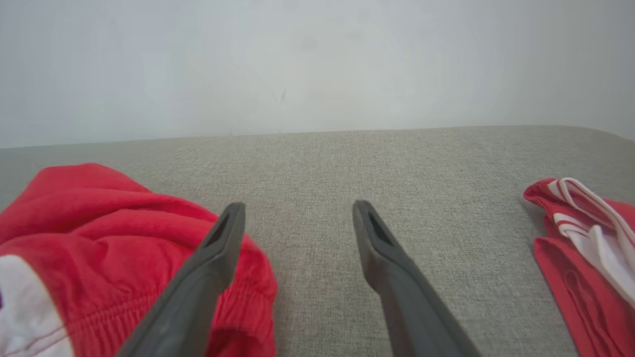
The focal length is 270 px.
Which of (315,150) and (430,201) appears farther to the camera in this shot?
(315,150)

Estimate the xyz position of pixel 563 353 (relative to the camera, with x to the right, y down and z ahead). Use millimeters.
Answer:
(117, 83, 126)

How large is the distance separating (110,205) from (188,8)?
0.390 meters

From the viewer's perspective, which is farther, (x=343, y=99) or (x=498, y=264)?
(x=343, y=99)

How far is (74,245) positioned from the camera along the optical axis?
3.98 inches

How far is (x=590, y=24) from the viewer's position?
0.373m

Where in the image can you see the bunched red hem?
(92,237)

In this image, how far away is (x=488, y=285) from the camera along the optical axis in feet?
0.509

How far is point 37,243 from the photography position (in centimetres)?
9.7

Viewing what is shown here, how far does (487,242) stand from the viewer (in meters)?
0.179

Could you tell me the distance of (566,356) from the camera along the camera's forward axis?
12.5 centimetres

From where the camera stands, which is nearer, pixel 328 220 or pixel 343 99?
pixel 328 220

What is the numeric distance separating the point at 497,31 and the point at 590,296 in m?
0.392

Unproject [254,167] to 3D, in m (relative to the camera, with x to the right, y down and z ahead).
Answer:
(-0.063, -0.010, 0.269)

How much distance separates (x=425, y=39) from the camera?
1.336 ft

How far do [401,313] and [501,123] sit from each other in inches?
20.15

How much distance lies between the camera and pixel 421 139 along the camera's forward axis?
31.2 cm

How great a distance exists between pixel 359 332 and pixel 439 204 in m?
0.117
